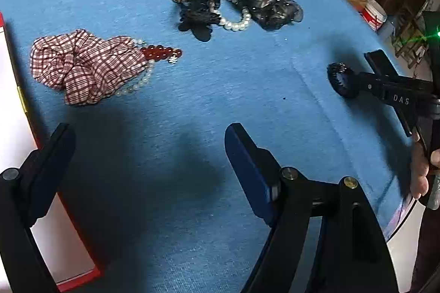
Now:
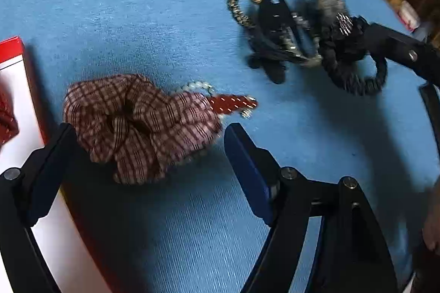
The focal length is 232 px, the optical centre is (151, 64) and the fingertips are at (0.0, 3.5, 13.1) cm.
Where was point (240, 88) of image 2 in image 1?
[170, 44]
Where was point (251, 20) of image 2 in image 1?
out of view
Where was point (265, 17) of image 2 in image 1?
out of view
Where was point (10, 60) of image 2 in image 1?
out of view
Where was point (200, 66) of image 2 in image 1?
[138, 30]
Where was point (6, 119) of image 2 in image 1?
out of view
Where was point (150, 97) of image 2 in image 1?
[93, 42]
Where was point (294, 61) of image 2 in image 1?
[217, 23]
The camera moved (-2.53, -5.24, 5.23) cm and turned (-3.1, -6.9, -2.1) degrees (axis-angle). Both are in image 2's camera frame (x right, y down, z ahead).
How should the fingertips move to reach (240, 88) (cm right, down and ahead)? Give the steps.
In image 1: (170, 44)
Lens distortion: small
Without the rotation = (170, 44) rotated by (3.1, 6.9, 2.1) degrees = (200, 32)
Disparity in y = 32 - 88 = -56 px
Pixels from centre = 32 - 64 = -32 px
Depth = (focal length × move down - pixels from centre × move ahead) / disparity = (232 × (-5.24) - (-32) × 5.23) / (-56) = (-1215.68 - (-167.36)) / (-56) = -1048.32 / (-56) = 18.7 cm
Right of the camera ≈ 7.7 cm
Down from the camera ≈ 2.0 cm
From the fingertips = (right, down, depth) - fingertips = (7.7, 2.0, 18.7) - (0.0, 3.5, 13.1) = (7.7, -1.5, 5.6) cm
Would closing now pinch that exact spot? no
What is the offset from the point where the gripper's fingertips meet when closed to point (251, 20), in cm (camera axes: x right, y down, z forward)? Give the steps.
In image 1: out of view, so can't triangulate
Depth ≈ 21.9 cm
Right of the camera ≈ 10.3 cm
Down from the camera ≈ -4.6 cm
From the fingertips = (right, down, depth) - fingertips = (10.3, -4.6, 21.9) - (0.0, 3.5, 13.1) = (10.3, -8.1, 8.8) cm
Would closing now pinch that exact spot? no
